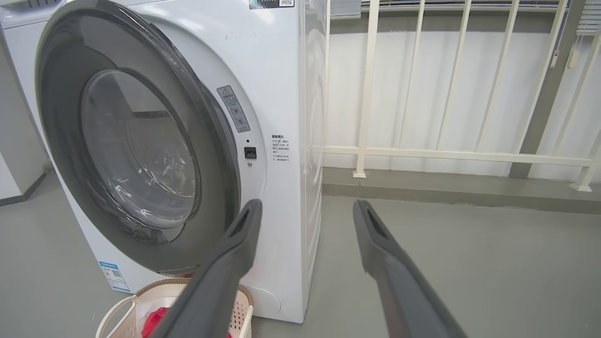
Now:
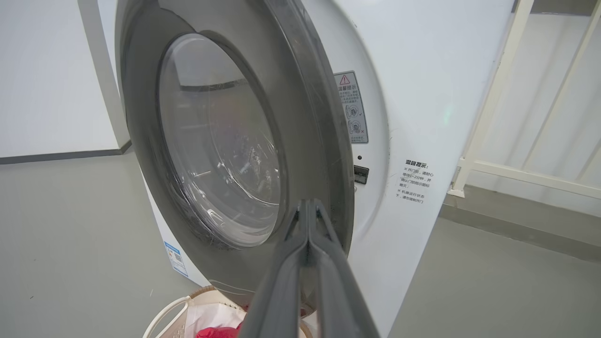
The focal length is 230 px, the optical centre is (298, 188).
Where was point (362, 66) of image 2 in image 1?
[233, 81]
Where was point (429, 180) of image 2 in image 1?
[287, 145]
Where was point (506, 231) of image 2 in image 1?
[399, 196]
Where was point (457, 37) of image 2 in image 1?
[276, 60]
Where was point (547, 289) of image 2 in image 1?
[430, 229]
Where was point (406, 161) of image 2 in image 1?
[272, 136]
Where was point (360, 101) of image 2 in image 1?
[238, 103]
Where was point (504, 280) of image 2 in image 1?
[400, 229]
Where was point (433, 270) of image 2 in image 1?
[348, 234]
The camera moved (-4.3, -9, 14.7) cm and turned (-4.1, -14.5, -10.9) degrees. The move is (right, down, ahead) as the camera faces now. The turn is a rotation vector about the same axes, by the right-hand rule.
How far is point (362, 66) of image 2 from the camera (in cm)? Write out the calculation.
Match in image 1: (233, 81)
Lens distortion: small
With the camera's turn undone = (233, 81) rotated by (4.1, 14.5, 10.9) degrees = (314, 59)
Disparity in x = 314 - 362 = -48 px
Pixels from centre = 314 - 298 = 16 px
Depth = (focal length * move right - pixels from centre * move ahead) / disparity = (230 * (-4.3) - 16 * 14.7) / (-48) = (-989 - 235.2) / (-48) = -1224.2 / (-48) = 25.5 cm
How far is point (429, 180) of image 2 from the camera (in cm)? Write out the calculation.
Match in image 1: (287, 145)
Lens distortion: small
With the camera's turn undone = (287, 145) rotated by (4.1, 14.5, 10.9) degrees = (356, 131)
Disparity in x = 356 - 429 = -73 px
Pixels from centre = 356 - 298 = 58 px
Depth = (focal length * move right - pixels from centre * move ahead) / disparity = (230 * (-4.3) - 58 * 14.7) / (-73) = (-989 - 852.6) / (-73) = -1841.6 / (-73) = 25.2 cm
